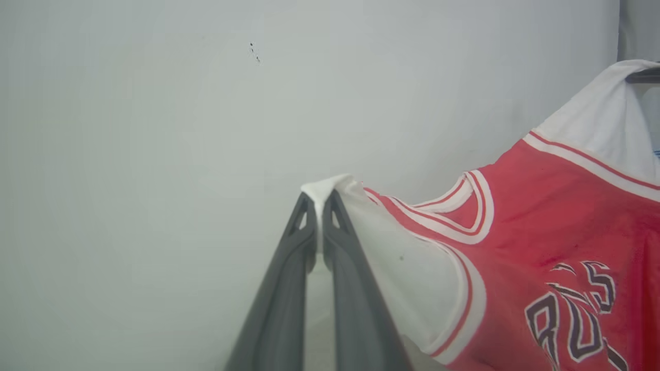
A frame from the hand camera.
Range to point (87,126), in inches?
Maybe 16.7 in.

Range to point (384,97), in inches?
Maybe 21.7 in.

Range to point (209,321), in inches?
Maybe 23.9 in.

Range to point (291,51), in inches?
Maybe 18.9 in.

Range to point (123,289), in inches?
Maybe 21.0 in.

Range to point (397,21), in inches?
Maybe 20.3 in.

